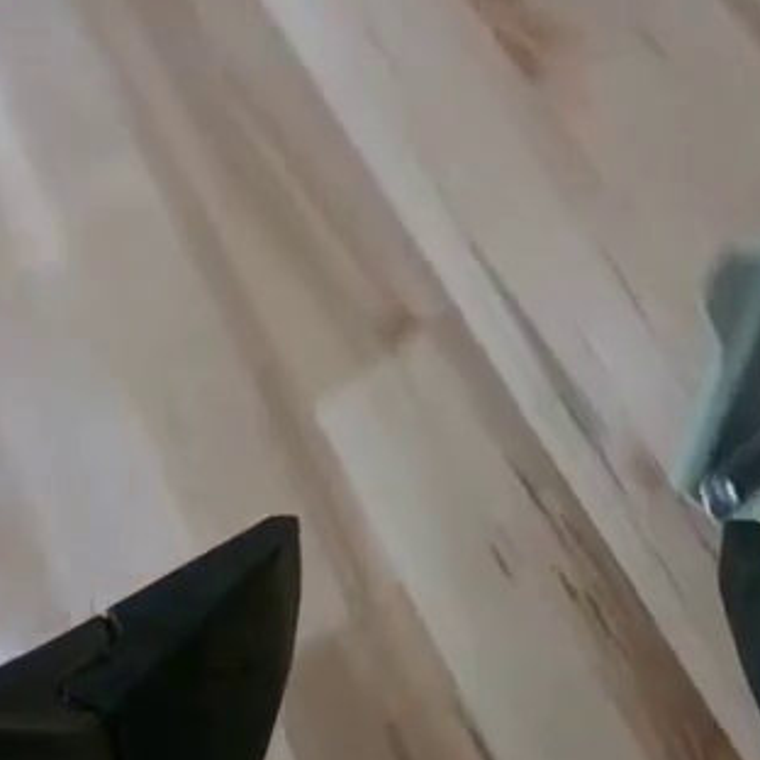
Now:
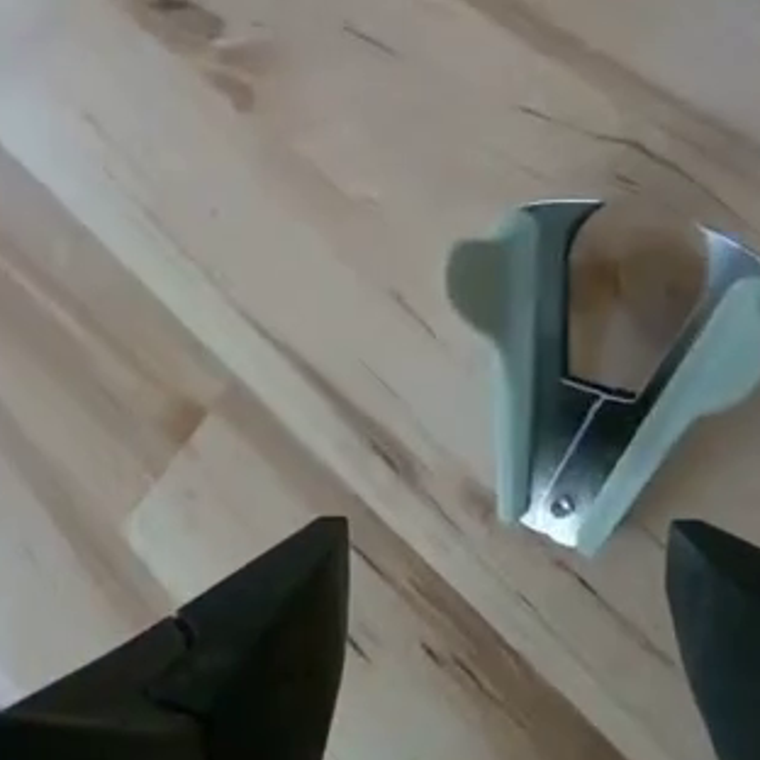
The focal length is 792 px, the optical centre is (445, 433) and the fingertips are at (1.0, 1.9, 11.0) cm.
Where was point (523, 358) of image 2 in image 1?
[736, 364]
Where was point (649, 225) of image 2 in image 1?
out of view
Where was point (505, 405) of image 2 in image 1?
[709, 397]
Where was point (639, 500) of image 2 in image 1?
out of view
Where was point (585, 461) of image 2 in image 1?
[757, 461]
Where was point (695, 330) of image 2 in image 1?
out of view
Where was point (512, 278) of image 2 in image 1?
[752, 298]
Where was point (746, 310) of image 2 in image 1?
out of view
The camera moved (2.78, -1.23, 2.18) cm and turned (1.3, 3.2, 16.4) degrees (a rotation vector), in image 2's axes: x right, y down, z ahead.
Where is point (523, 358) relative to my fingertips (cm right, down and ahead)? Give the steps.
Same point in image 1: (736, 364)
Lens distortion: small
Without the rotation = (736, 364) rotated by (-1.3, -3.2, -16.4) degrees = (659, 311)
Shift in x = 659 - 523 = 136 px
Pixels from centre = 659 - 445 = 214 px
Depth = (focal length × move right - pixels from centre × move ahead) / shift = (792 × 2.78 - 214 × 2.18) / 136 = (2201.76 - 466.52) / 136 = 1735.24 / 136 = 12.8 cm
Right of the camera = (x - centre x) × depth / focal length = (523 - 445) × 12.8 / 792 = 1.3 cm
Down from the camera = (y - centre y) × depth / focal length = (358 - 433) × 12.8 / 792 = -1.2 cm
Offset = (right, down, depth) - fingertips = (1.3, -1.2, 12.8) - (1.0, 1.9, 11.0) = (0.3, -3.1, 1.8) cm
Is that point where the fingertips would close? no
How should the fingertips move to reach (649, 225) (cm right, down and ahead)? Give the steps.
Same point in image 1: out of view, so can't triangulate
Estimated depth ≈ 14.4 cm
Right of the camera = (x - centre x) × depth / focal length = (649 - 445) × 14.4 / 792 = 3.7 cm
Down from the camera = (y - centre y) × depth / focal length = (225 - 433) × 14.4 / 792 = -3.8 cm
Offset = (right, down, depth) - fingertips = (3.7, -3.8, 14.4) - (1.0, 1.9, 11.0) = (2.7, -5.7, 3.4) cm
Is that point where the fingertips would close? no
